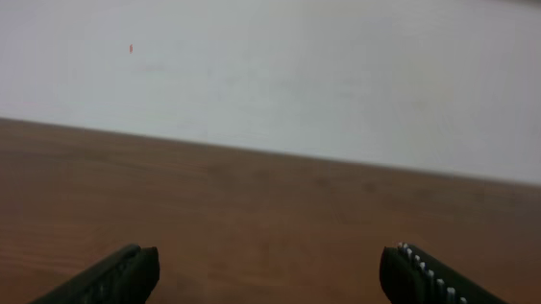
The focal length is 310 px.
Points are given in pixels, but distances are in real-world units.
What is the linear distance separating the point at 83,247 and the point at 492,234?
601 mm

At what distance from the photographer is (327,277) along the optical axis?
0.37 metres

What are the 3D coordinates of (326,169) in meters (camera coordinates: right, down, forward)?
(0.111, 0.034, 0.623)

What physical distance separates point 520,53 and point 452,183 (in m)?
0.29

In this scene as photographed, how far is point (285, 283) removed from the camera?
1.148ft

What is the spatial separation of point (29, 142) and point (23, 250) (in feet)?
0.90

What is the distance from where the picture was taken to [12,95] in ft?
1.88

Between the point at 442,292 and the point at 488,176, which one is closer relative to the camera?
the point at 442,292

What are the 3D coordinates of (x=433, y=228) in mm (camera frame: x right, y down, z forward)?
(261, 123, 496)

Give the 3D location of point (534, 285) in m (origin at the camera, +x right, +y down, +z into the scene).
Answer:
(0.357, 0.180, 0.416)

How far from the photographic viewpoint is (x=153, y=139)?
614mm

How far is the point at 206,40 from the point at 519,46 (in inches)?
23.51

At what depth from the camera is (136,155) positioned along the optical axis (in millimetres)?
547

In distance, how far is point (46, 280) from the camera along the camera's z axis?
11.94 inches

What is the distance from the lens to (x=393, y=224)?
1.601 ft

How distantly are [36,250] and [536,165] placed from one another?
94.6 centimetres

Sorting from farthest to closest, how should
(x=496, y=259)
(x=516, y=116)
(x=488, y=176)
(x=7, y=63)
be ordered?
1. (x=488, y=176)
2. (x=516, y=116)
3. (x=7, y=63)
4. (x=496, y=259)

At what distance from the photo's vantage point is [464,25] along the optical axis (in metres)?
0.57

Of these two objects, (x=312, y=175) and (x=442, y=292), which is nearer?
(x=442, y=292)

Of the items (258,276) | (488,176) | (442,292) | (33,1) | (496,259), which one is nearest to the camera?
(442,292)

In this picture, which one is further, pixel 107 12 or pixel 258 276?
pixel 107 12

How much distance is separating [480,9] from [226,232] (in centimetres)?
59.4

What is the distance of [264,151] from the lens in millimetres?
650
